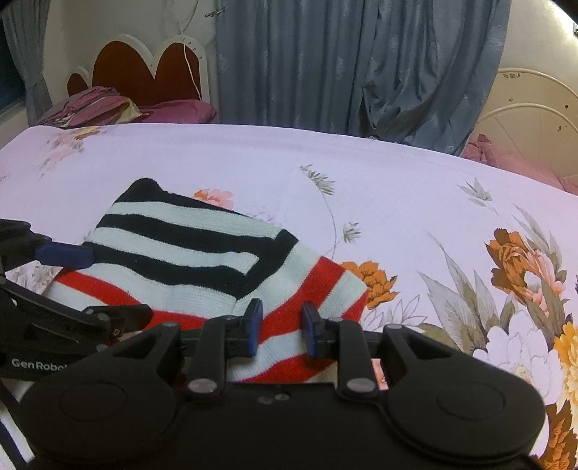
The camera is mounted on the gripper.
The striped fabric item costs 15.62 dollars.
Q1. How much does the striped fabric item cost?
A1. 15.62 dollars

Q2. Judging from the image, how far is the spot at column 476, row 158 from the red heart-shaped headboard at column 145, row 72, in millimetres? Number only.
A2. 1953

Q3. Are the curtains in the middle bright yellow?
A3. No, the curtains in the middle are grey-blue.

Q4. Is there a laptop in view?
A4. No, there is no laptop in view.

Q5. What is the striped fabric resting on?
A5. The striped fabric is on a white surface with a floral pattern.

